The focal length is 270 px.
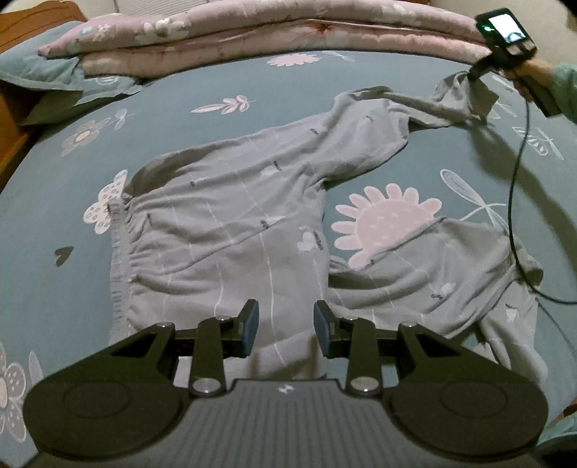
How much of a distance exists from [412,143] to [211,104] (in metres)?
0.383

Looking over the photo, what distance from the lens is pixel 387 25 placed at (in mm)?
618

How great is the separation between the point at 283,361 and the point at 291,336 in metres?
0.020

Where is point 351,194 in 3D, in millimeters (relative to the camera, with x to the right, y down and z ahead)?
(76, -57, 306)

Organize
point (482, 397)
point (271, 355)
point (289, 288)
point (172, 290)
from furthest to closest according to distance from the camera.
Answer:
point (172, 290) > point (289, 288) > point (271, 355) > point (482, 397)

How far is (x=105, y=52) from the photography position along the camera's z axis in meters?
0.523

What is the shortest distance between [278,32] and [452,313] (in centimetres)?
82.1

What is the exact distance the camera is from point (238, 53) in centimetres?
65.3

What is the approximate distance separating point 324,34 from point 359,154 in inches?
23.71

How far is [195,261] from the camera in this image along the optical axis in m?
0.259

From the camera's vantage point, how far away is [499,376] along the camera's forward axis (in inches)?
1.96

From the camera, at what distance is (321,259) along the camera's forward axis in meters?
0.224

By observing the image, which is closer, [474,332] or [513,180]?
[474,332]

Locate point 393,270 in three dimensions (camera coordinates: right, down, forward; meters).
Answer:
(0.102, 0.026, 0.241)

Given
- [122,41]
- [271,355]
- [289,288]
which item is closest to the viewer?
[271,355]

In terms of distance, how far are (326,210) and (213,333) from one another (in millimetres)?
225

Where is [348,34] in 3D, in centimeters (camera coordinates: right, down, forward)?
(19.2, -64.8, 63.3)

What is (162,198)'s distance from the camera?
1.039 ft

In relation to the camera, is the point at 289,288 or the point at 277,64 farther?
the point at 277,64

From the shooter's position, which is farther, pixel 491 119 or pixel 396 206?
pixel 491 119

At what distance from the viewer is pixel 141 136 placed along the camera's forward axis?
43.5 cm

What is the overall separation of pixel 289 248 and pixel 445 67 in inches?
33.77

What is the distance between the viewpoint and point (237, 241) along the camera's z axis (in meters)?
0.265
